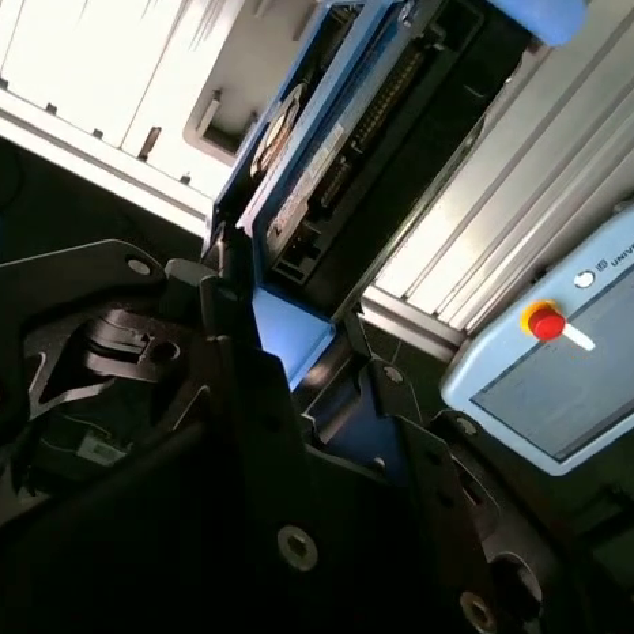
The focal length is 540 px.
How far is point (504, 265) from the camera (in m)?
0.510
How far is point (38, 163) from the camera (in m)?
1.257
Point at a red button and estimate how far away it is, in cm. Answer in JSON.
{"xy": [546, 323], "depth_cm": 47.9}
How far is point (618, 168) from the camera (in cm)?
46.6
